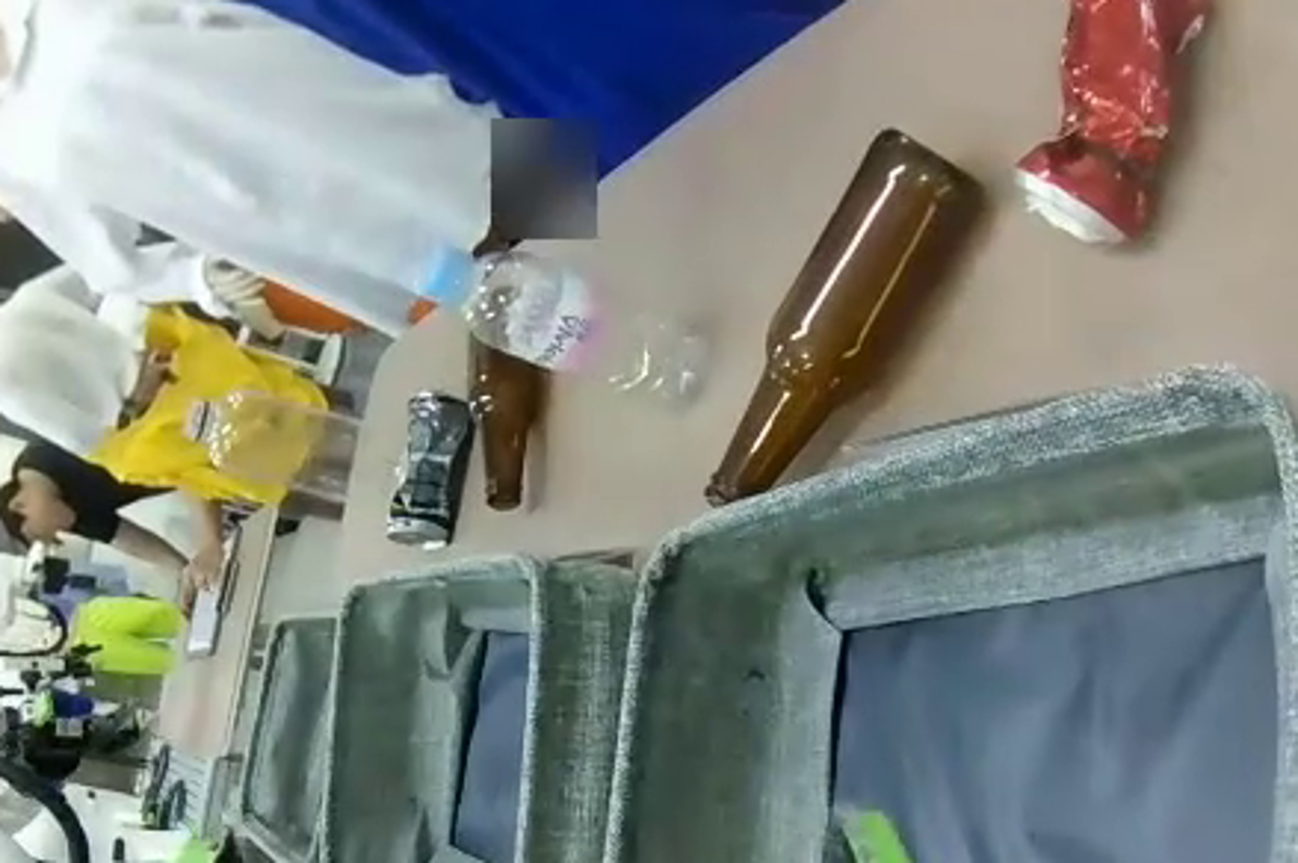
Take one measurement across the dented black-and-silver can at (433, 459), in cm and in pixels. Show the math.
Real size: about 12.8 cm
Edges: (418, 543), (445, 398)
Apparent size = sqrt((445 - 418)^2 + (543 - 398)^2) = 147 px
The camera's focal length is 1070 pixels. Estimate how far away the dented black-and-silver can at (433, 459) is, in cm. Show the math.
Distance from the camera = focal length * real size / apparent size = 1070 * 12.8 / 147 = 93.2 cm
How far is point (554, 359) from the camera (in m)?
0.59
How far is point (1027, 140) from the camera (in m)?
0.40
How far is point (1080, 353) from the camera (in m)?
0.36
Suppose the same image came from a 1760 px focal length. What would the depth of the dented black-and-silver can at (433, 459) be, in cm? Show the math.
Distance from the camera = focal length * real size / apparent size = 1760 * 12.8 / 147 = 153.3 cm
